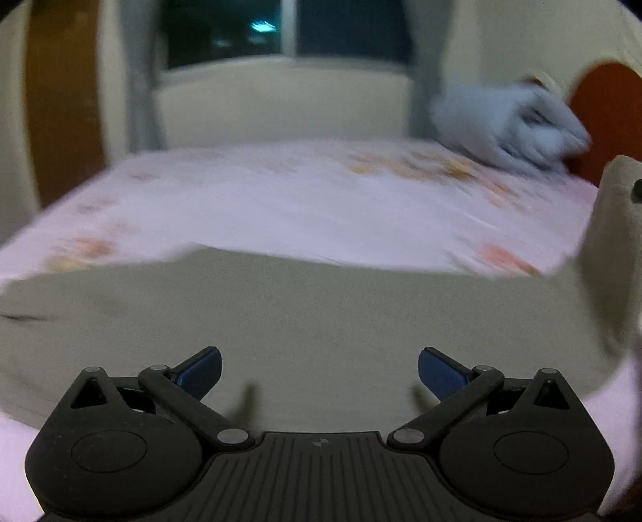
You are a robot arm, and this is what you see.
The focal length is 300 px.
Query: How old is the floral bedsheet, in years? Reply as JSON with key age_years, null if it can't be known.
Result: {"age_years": null, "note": "can't tell the age from a photo"}
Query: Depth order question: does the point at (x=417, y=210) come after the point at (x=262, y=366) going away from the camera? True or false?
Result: True
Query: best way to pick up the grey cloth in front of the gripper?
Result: Pinch an edge, lift slowly.
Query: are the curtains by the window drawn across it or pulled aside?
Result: They're pulled aside, leaving the dark glass uncovered.
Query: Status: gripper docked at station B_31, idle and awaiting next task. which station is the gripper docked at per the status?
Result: It's docked at station B_31.
